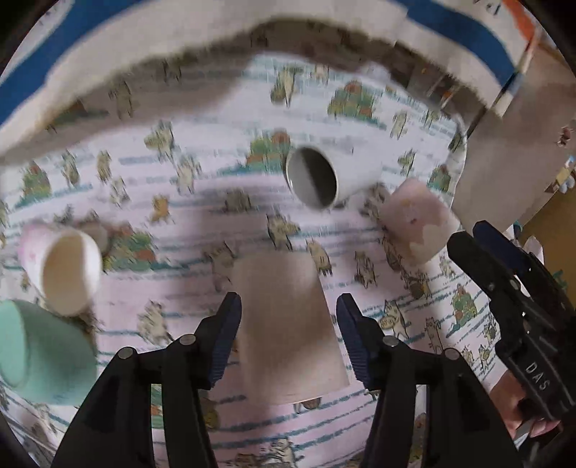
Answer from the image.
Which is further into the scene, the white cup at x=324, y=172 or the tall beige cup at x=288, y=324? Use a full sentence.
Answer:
Given the white cup at x=324, y=172 and the tall beige cup at x=288, y=324, the farther one from the lens is the white cup.
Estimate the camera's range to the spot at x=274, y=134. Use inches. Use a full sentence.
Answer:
The spot at x=274, y=134 is at a depth of 10.7 in.
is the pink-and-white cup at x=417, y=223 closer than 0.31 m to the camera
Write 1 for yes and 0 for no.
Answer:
1
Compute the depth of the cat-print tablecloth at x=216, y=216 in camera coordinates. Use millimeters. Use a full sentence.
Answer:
From the lens, the cat-print tablecloth at x=216, y=216 is about 239 mm away.
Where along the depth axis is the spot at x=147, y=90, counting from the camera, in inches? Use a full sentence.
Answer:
Measured from the camera, the spot at x=147, y=90 is 6.7 in away.
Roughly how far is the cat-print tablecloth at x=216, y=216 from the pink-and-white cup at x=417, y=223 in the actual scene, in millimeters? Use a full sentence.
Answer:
Between the cat-print tablecloth at x=216, y=216 and the pink-and-white cup at x=417, y=223, the distance is 235 mm.
